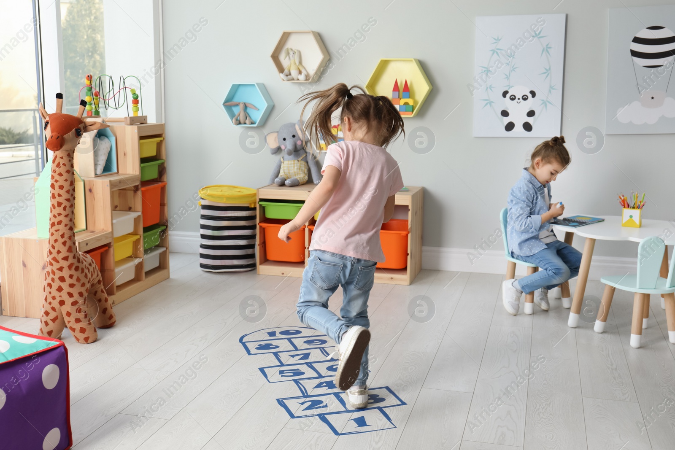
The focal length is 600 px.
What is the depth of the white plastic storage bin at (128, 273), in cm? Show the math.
Edges: (141, 258), (116, 285)
Real size ≈ 20.0 cm
Size in pixels = √((141 - 116)² + (285 - 258)²) = 37 px
Distance = focal length · real size / size in pixels = 600 · 20.0 / 37 = 324.3 cm
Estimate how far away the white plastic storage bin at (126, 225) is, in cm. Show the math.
Edges: (112, 215), (141, 215)
Real size ≈ 15.4 cm
Size in pixels = 141 - 112 = 29 px
Distance = focal length · real size / size in pixels = 600 · 15.4 / 29 = 318.6 cm
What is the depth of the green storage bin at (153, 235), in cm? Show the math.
Edges: (154, 224), (154, 246)
Real size ≈ 13.1 cm
Size in pixels = 246 - 224 = 22 px
Distance = focal length · real size / size in pixels = 600 · 13.1 / 22 = 357.3 cm
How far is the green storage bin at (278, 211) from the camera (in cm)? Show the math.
Edges: (258, 203), (303, 204)
Real size ≈ 27.7 cm
Size in pixels = √((303 - 258)² + (204 - 203)²) = 45 px
Distance = focal length · real size / size in pixels = 600 · 27.7 / 45 = 369.3 cm
